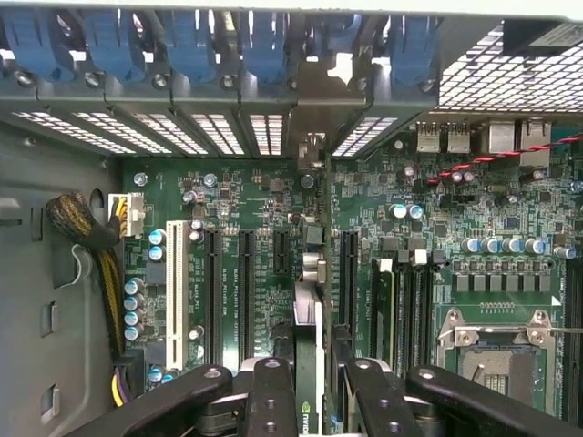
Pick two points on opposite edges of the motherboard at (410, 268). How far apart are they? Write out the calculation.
True span ≈ 27.5 cm
Edge pixels: (125, 250), (566, 278)
Span in the image = √((566 − 125)² + (278 − 250)²) = 442 px
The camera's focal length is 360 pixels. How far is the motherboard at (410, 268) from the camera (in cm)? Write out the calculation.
Depth = focal length × true span ÷ span in the image = 360 × 27.5 ÷ 442 = 22.4 cm
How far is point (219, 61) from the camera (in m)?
0.107
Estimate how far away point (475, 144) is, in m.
0.207
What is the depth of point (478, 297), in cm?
22.2
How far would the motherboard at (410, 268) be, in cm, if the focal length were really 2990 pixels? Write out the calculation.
Depth = focal length × true span ÷ span in the image = 2990 × 27.5 ÷ 442 = 186.0 cm
